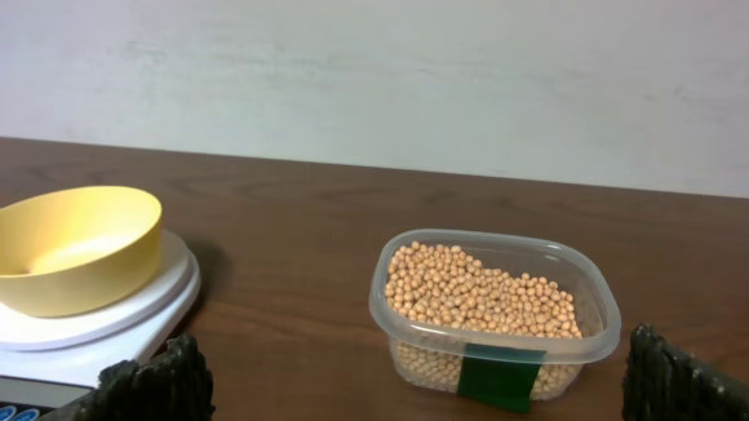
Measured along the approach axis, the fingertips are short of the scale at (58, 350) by 14.3 cm.
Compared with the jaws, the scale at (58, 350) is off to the left.
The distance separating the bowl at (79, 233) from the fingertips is 35.4 cm.
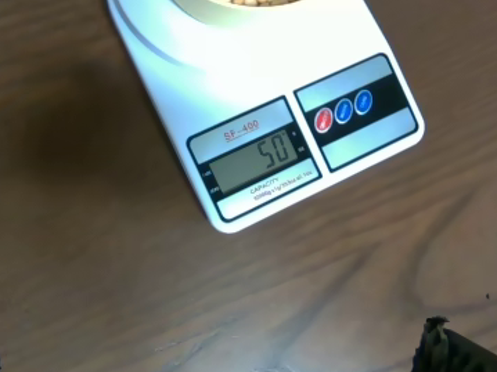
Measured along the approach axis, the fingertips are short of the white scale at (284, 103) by 19.9 cm.
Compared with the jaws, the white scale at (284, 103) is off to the right.
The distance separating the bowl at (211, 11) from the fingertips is 18.2 cm.
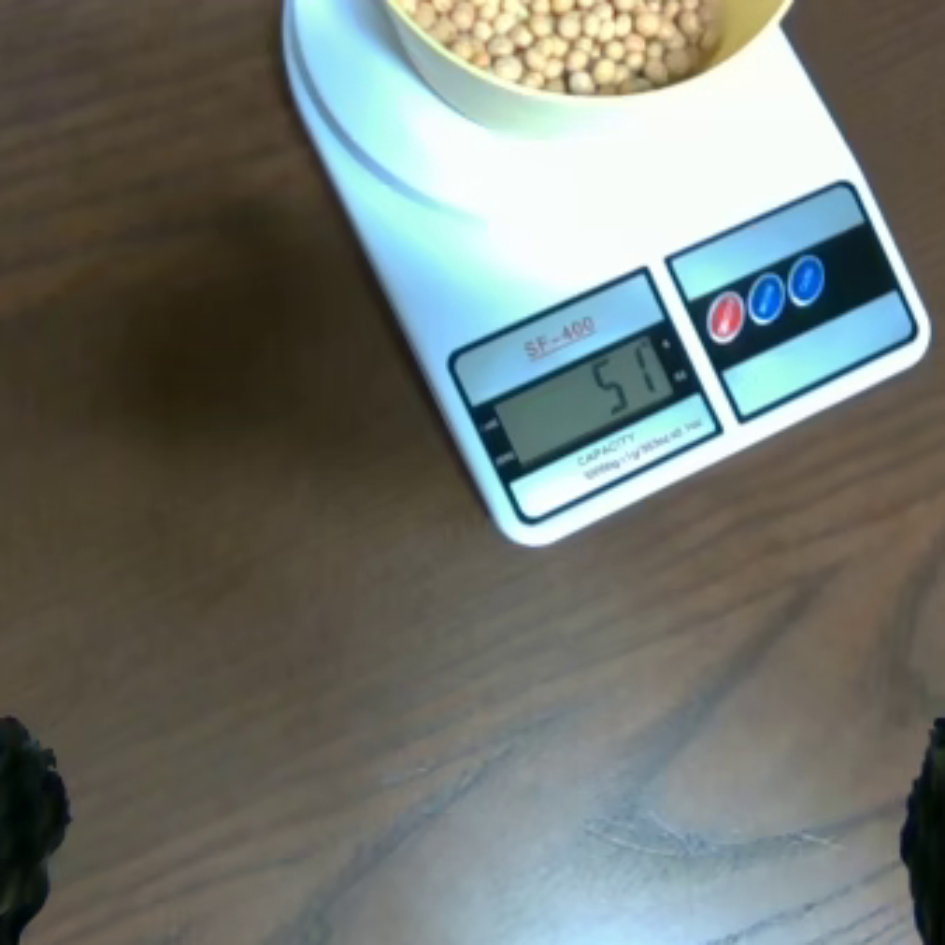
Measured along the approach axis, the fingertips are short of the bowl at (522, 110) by 17.8 cm.
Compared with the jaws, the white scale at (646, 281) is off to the right.
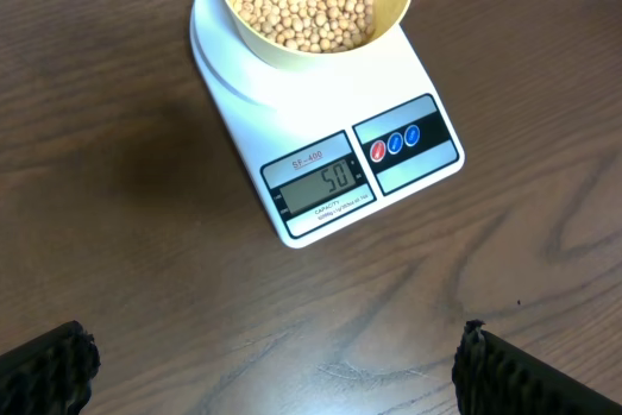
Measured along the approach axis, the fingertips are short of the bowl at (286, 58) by 17.3 cm.
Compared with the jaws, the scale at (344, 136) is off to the right.
